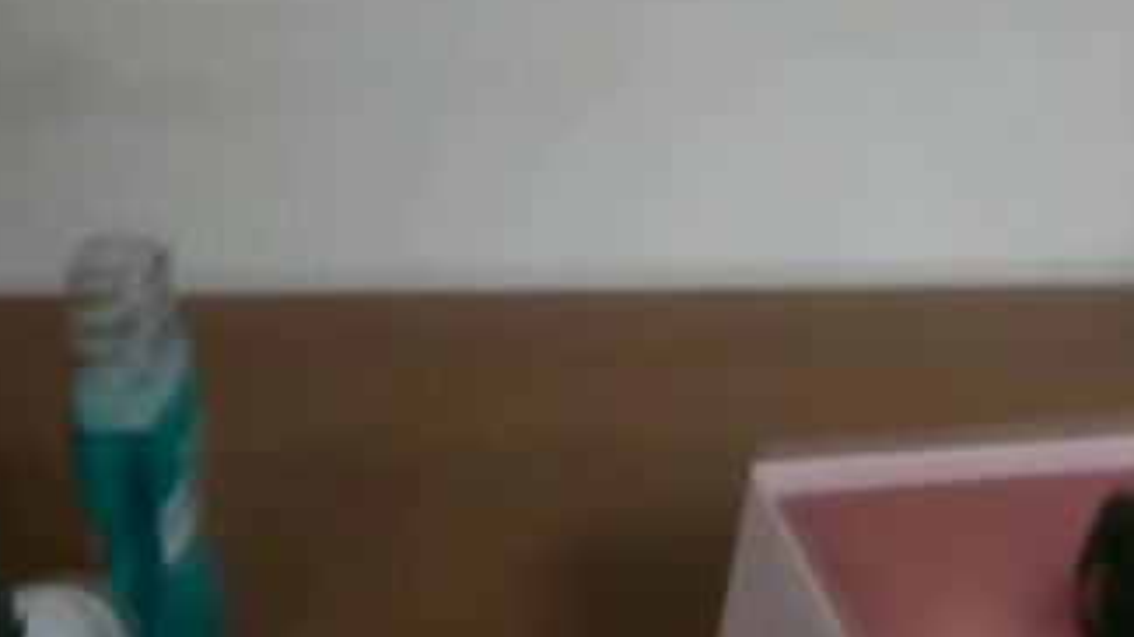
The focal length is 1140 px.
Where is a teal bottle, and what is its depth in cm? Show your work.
Pixel: (134, 418)
Edges: (80, 487), (198, 475)
Size in pixels = √((198 − 80)² + (487 − 475)²) = 119 px
True size ≈ 3.6 cm
Depth = focal length × true size ÷ size in pixels = 1140 × 3.6 ÷ 119 = 34.5 cm
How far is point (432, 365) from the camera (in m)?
0.614
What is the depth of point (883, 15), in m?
0.658
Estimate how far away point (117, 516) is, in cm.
35.9
